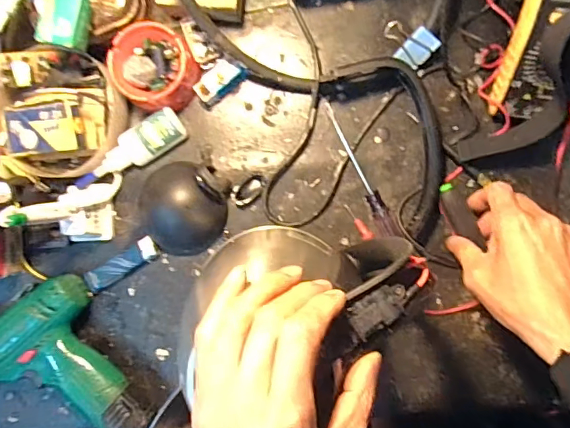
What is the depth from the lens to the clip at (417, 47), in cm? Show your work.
Opposite edges: (432, 33), (405, 63)
Physical size parallel to the image plane ≈ 4.1 cm
Size in the image = √((432 − 405)² + (63 − 33)²) = 40 px
Focal length ≈ 460 px
Depth = focal length × physical size / size in the image = 460 × 4.1 / 40 = 47.1 cm
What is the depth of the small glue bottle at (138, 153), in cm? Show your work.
Opposite edges: (76, 186), (180, 120)
Physical size parallel to the image plane ≈ 12.9 cm
Size in the image = √((180 − 76)² + (186 − 120)²) = 123 px
Depth = focal length × physical size / size in the image = 460 × 12.9 / 123 = 48.2 cm
